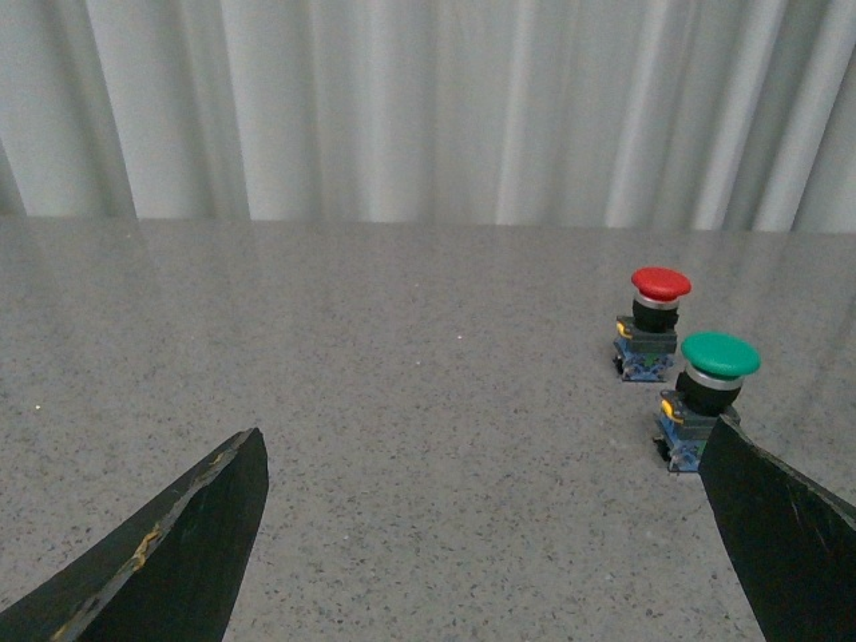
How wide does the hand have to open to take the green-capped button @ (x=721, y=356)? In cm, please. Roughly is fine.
4
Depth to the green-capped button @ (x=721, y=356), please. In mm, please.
275
